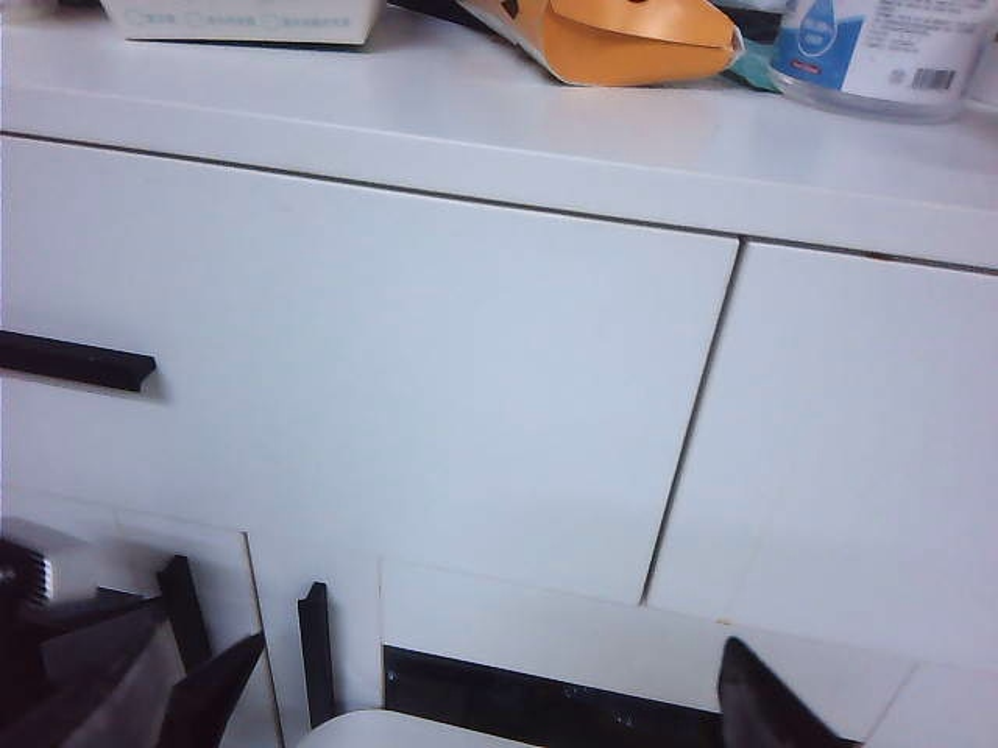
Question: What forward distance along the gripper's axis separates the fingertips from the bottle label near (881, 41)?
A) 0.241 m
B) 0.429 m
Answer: A) 0.241 m

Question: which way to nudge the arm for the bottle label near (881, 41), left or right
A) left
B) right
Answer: B) right

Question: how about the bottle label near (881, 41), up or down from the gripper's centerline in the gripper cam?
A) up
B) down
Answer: A) up

